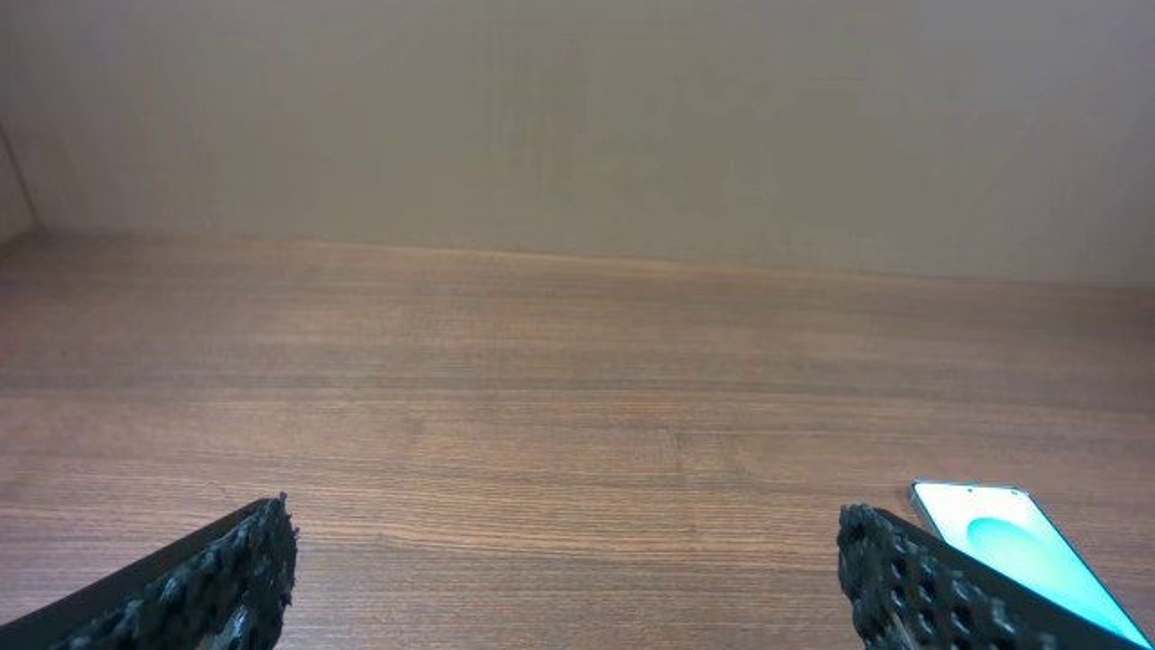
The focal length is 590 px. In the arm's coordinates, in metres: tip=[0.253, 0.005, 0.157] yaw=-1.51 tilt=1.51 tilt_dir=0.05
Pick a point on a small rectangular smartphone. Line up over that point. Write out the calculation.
Small rectangular smartphone: at (988, 520)
Spot straight below the gripper: below the image
Gap right in the image ≈ 0.242 m
Gap up in the image ≈ 0.164 m
Image right, in the arm's axes = (cos(yaw), sin(yaw)) = (cos(-1.51), sin(-1.51)) = (0.061, -0.998)
Image up, in the arm's axes = (-sin(yaw), cos(yaw)) = (0.998, 0.061)
Move = gap right * image right + gap up * image up = 0.242 * (0.061, -0.998) + 0.164 * (0.998, 0.061) = (0.178, -0.232) m
Target = tip + move = (0.253, 0.005) + (0.178, -0.232) = (0.431, -0.227) m
Length of the move = sqrt(0.178^2 + (-0.232)^2) = 0.292 m
Lined up before the move (within 0.02 m)? 0.292 >= 0.02, so no
